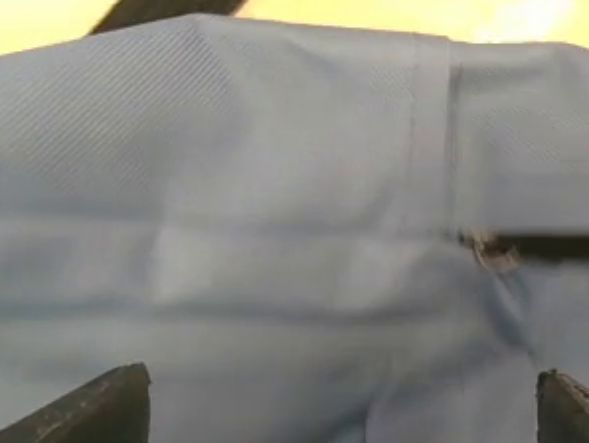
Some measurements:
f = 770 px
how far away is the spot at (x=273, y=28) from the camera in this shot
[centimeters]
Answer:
22.3 centimeters
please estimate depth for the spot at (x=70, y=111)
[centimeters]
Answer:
21.3 centimeters
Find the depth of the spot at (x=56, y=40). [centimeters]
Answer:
24.3 centimeters
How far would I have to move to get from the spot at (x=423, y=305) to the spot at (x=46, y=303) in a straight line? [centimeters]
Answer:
10.6 centimeters
